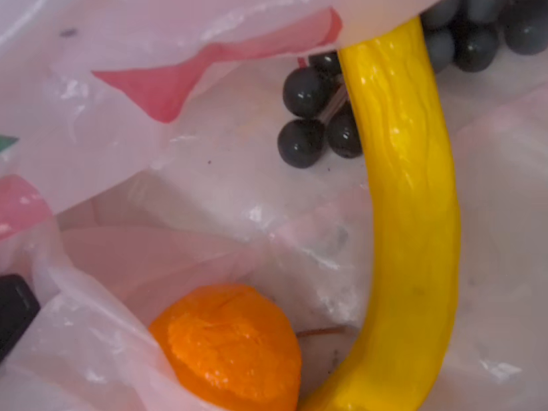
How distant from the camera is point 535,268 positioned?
0.162 metres

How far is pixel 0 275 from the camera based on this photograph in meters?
0.158

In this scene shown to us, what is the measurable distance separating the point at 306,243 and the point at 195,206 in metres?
0.050

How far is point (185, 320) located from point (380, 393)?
0.069 meters

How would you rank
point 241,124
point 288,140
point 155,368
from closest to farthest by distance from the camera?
point 155,368, point 288,140, point 241,124

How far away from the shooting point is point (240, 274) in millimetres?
189

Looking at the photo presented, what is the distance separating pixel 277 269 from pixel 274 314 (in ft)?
0.083

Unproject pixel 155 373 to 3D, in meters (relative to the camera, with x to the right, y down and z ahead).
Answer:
(-0.036, 0.051, 0.153)

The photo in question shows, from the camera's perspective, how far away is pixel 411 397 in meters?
0.138

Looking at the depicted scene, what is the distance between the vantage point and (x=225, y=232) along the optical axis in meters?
0.192

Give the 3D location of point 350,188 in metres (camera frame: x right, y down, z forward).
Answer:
(0.033, -0.006, 0.181)

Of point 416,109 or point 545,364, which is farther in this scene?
point 545,364

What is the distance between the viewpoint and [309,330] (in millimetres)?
180

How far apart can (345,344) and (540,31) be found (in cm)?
13.2

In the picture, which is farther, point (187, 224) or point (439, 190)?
point (187, 224)

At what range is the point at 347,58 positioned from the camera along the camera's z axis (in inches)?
5.34

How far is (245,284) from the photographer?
0.563 feet
